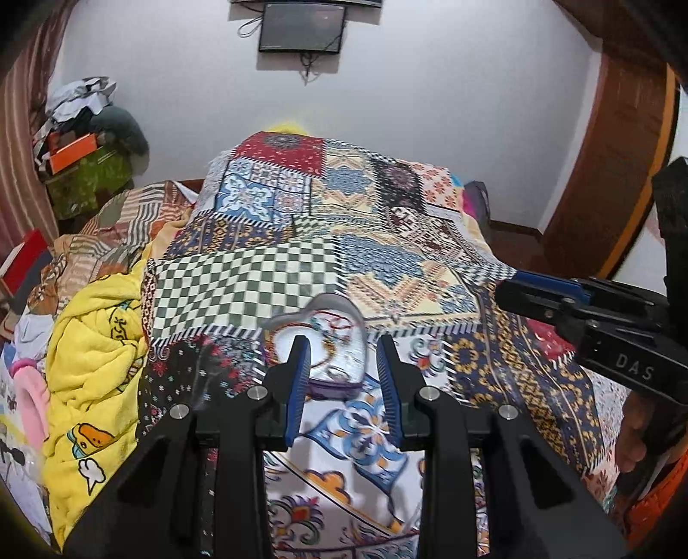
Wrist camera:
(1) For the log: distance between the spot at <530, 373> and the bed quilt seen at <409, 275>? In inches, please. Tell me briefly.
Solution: Just about 8.1 inches.
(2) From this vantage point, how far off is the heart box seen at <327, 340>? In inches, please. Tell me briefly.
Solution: Close to 9.4 inches.
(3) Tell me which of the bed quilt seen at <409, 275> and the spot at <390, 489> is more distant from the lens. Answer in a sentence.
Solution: It would be the bed quilt seen at <409, 275>.
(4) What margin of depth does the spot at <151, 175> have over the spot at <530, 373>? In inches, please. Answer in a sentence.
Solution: I'd say 39.0 inches.
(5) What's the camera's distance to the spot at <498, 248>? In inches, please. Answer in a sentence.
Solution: That's 65.4 inches.
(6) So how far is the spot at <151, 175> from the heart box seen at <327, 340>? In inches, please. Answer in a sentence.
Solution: My estimate is 67.5 inches.
